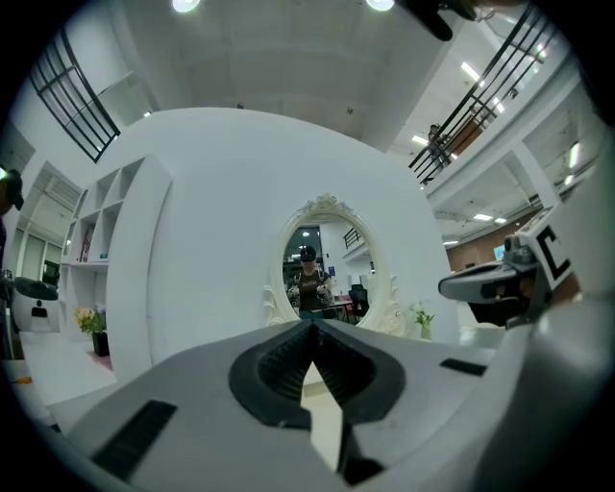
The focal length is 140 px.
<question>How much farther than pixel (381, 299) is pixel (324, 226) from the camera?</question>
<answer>12.3 cm.</answer>
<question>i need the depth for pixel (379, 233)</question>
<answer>73.2 cm.</answer>
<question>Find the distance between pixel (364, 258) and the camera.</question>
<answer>70.7 cm.</answer>
